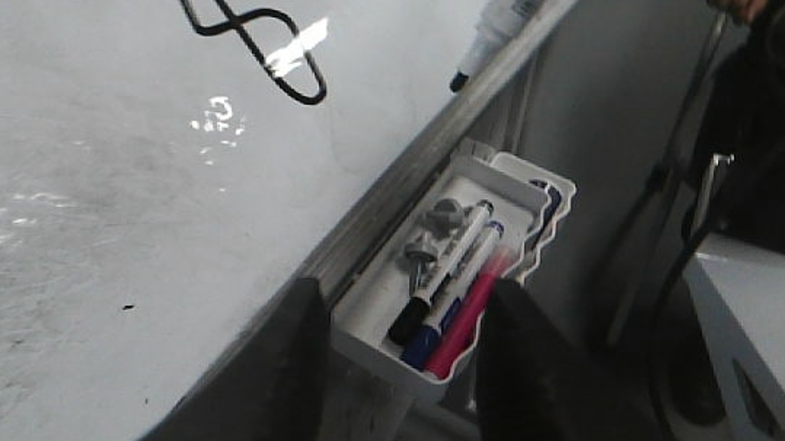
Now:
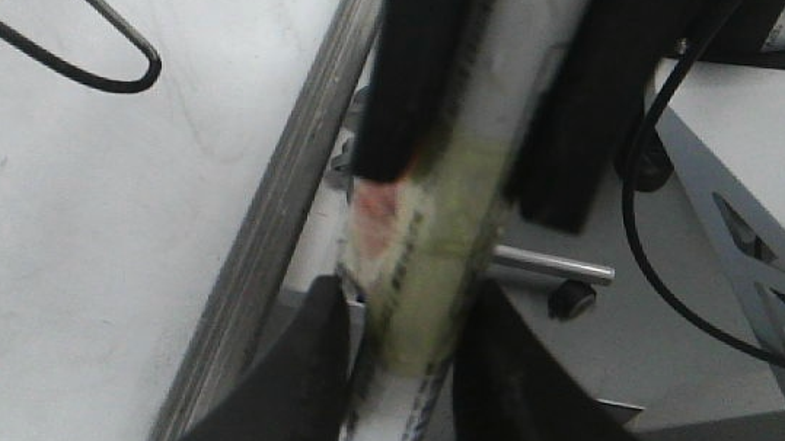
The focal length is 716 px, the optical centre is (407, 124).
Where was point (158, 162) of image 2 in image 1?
[301, 153]
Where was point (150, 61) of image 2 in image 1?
[314, 90]
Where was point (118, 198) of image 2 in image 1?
[272, 165]
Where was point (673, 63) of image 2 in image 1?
[706, 223]
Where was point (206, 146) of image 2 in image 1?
[332, 156]
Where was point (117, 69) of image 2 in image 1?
[294, 87]
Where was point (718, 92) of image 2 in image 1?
[748, 267]
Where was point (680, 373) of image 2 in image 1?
out of view
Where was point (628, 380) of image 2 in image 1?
out of view
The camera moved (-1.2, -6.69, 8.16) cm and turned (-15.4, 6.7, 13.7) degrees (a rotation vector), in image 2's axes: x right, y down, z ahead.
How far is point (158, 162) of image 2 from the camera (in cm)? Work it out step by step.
In image 1: (301, 153)
Lens distortion: small
Without the rotation = (301, 153) rotated by (15.4, -6.7, -13.7) degrees = (197, -6)
Shift in y = -6 - 162 = -168 px
Pixels from centre = -6 - 124 = -130 px
Depth = (focal length × move down - pixels from centre × move ahead) / shift = (716 × (-6.69) - (-130) × 8.16) / (-168) = (-4790.04 - (-1060.8)) / (-168) = -3729.24 / (-168) = 22.2 cm
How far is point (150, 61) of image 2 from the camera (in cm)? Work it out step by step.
In image 1: (314, 90)
Lens distortion: small
Without the rotation = (314, 90) rotated by (15.4, -6.7, -13.7) degrees = (191, -76)
Shift in y = -76 - 61 = -137 px
Pixels from centre = -76 - 124 = -200 px
Depth = (focal length × move down - pixels from centre × move ahead) / shift = (716 × (-6.69) - (-200) × 8.16) / (-137) = (-4790.04 - (-1632)) / (-137) = -3158.04 / (-137) = 23.1 cm
